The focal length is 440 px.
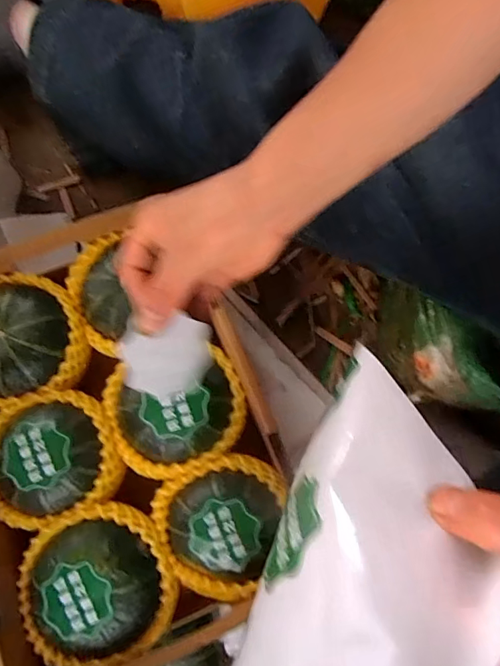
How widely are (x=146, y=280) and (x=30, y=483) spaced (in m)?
0.21

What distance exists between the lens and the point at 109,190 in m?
0.59

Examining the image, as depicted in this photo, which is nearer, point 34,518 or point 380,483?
point 380,483

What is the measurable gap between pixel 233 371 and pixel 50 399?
0.16 m

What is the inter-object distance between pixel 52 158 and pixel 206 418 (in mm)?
454

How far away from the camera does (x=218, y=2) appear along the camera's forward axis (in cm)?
60.2

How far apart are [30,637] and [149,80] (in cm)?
53.2

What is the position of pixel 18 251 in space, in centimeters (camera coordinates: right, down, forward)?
(-20.8, -7.3, 39.3)

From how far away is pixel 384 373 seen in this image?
251mm

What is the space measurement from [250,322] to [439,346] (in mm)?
179

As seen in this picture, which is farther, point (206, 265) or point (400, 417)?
point (206, 265)

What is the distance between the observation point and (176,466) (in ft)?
1.21

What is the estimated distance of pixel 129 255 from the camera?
288mm

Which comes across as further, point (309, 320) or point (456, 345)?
point (309, 320)

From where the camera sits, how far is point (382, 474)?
218 mm

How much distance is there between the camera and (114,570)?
331 millimetres

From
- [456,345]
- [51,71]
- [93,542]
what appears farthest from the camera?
[51,71]

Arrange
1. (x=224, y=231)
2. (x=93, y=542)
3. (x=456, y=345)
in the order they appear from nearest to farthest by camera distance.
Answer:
(x=224, y=231) → (x=93, y=542) → (x=456, y=345)

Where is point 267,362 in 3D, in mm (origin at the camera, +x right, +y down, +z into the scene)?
(17, 31, 450)

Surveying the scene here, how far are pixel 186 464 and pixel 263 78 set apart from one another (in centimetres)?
33.9

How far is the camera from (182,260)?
261mm

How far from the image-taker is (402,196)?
1.170 feet

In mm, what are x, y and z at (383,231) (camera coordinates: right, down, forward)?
(115, -87, 387)
